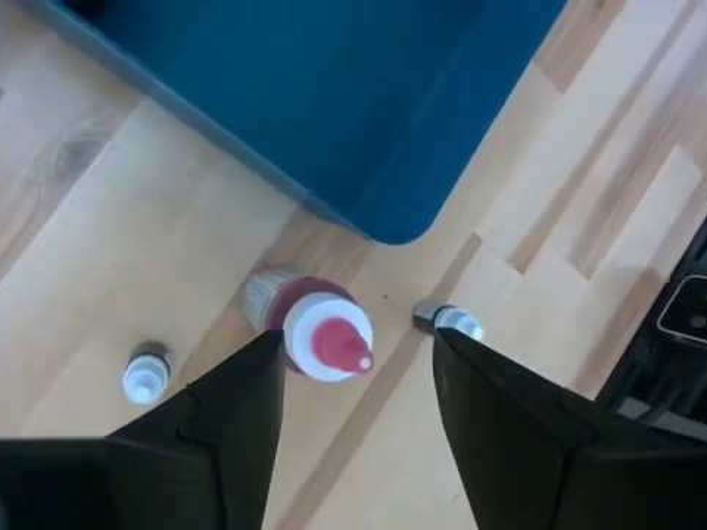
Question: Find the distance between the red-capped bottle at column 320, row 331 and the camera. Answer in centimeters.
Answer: roughly 14.7 cm

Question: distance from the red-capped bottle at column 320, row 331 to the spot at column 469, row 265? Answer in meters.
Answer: roughly 0.154 m

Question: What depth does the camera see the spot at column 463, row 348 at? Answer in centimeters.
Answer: roughly 9.5 cm

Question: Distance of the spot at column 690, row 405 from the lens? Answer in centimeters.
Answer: roughly 29.7 cm

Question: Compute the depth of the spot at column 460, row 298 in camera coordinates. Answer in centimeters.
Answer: roughly 27.9 cm

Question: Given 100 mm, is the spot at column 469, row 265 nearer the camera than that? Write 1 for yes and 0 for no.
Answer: 0

